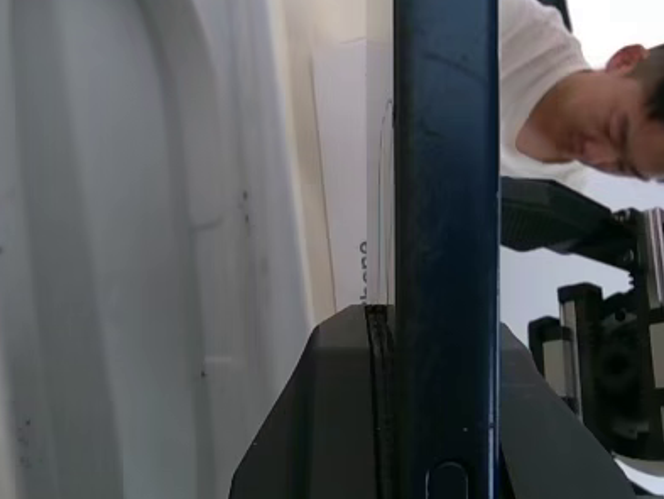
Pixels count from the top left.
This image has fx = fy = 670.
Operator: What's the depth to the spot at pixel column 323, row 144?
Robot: About 271 millimeters
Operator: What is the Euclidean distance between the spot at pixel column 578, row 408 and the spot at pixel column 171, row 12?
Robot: About 164 millimeters
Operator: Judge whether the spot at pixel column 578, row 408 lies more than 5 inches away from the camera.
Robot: Yes
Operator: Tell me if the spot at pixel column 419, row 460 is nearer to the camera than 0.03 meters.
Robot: No
